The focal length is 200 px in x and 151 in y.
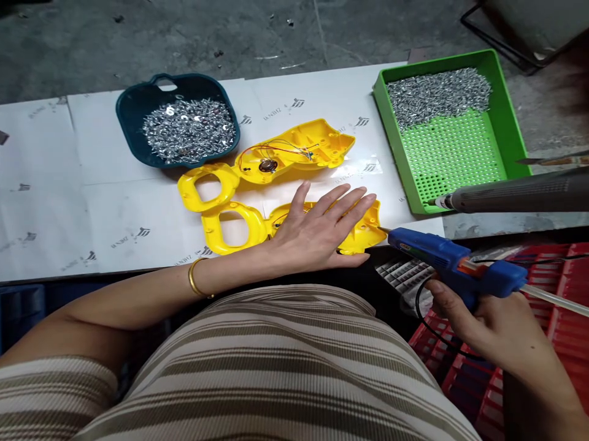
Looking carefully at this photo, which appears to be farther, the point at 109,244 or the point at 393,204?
the point at 109,244

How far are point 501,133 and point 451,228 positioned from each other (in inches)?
7.00

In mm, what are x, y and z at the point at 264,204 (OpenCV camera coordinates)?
(-42, -32, 291)

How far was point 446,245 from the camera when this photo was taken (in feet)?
0.531

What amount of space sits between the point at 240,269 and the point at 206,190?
169 mm

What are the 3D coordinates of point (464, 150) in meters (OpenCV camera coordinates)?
(0.232, -0.127, 0.249)

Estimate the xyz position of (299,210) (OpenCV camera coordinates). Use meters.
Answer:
(0.006, -0.015, 0.228)

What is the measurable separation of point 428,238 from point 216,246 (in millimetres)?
243

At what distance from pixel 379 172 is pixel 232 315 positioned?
0.936ft

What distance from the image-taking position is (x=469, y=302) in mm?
165

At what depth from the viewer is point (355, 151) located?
275mm

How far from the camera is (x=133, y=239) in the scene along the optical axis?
0.315 m

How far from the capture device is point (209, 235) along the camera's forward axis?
0.265 meters

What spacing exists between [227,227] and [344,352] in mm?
234

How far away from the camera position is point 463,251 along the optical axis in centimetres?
15.3

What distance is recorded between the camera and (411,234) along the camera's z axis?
19.3cm

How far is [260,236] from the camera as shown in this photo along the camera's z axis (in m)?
0.263

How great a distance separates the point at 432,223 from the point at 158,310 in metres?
0.359

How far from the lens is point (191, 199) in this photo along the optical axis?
0.858ft
